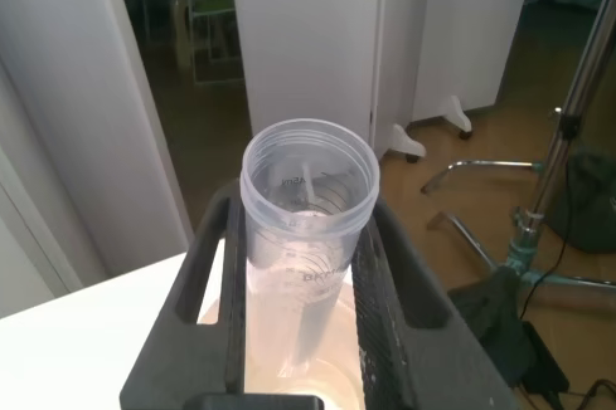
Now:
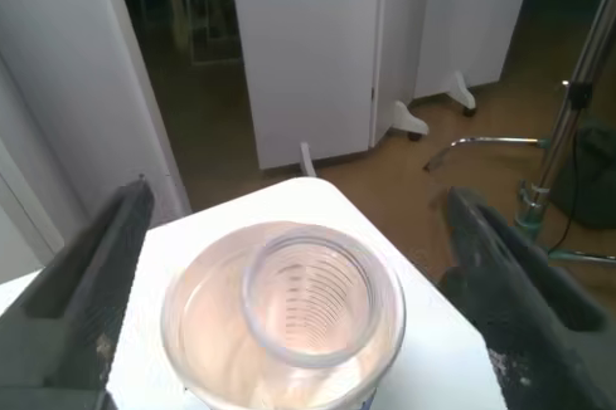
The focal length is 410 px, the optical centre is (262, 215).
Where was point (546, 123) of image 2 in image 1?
[540, 148]
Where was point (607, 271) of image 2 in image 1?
[602, 294]
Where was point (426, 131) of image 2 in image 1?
[423, 153]
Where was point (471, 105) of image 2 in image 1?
[467, 128]
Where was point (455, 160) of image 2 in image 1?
[452, 182]
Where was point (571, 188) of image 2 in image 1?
[565, 212]
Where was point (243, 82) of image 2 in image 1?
[244, 102]
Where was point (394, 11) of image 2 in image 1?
[393, 39]
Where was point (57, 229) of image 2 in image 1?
[60, 248]
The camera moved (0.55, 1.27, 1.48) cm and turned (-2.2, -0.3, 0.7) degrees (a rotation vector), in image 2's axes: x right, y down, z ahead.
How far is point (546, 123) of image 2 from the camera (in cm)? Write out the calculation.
Match in image 1: (540, 148)
Lens distortion: small
Corrected for the turn = (540, 148) rotated by (2.2, 0.3, -0.7) degrees = (544, 128)
Disparity in y = 128 − 123 = 5 px, too small to triangulate
Depth ≈ 149.8 cm
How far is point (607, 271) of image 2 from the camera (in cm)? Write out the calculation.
Match in image 1: (602, 294)
Lens distortion: small
Corrected for the turn = (602, 294) rotated by (2.2, 0.3, -0.7) degrees = (604, 274)
Disparity in x = 604 − 607 = -3 px, too small to triangulate
Depth ≈ 102.8 cm
